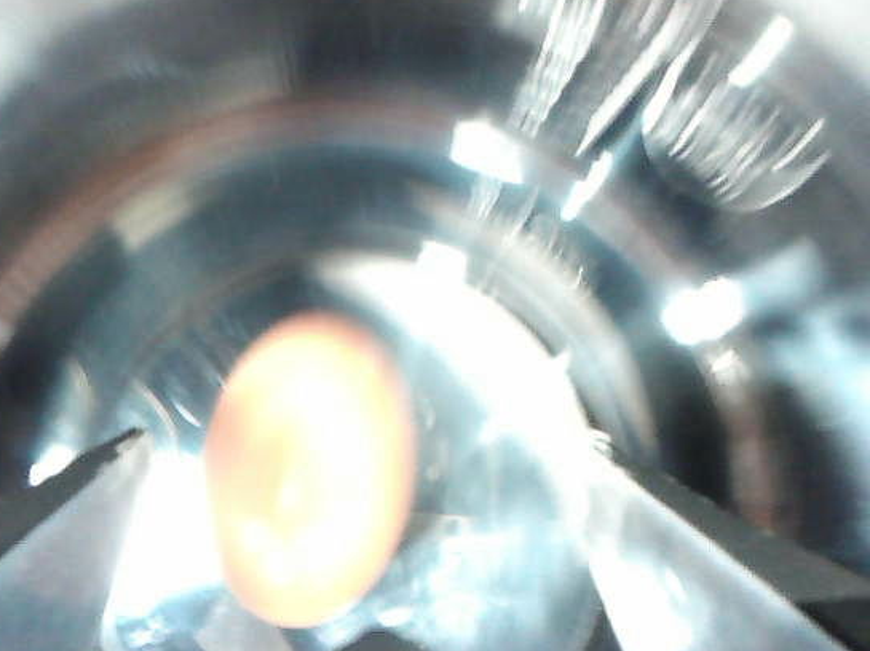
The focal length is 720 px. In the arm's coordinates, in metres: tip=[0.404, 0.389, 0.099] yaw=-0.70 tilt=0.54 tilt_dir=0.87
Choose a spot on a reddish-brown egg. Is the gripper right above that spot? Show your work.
Reddish-brown egg: at (313, 471)
Going straight down, the gripper lands at: (371, 446)
Offset right in the image ≈ -0.010 m
Offset up in the image ≈ -0.005 m
Image right, in the arm's axes = (cos(yaw), sin(yaw)) = (cos(-0.70), sin(-0.70)) = (0.765, -0.644)
Image up, in the arm's axes = (-sin(yaw), cos(yaw)) = (0.644, 0.765)
Move = offset right × image right + offset up × image up = -0.010 × (0.765, -0.644) + (-0.005) × (0.644, 0.765) = (-0.011, 0.003) m
Target = tip + move = (0.404, 0.389) + (-0.011, 0.003) = (0.393, 0.392) m
Distance to move = √((-0.011)² + 0.003²) = 0.011 m
Lined up (within 0.02 m)? 0.011 < 0.02, so yes
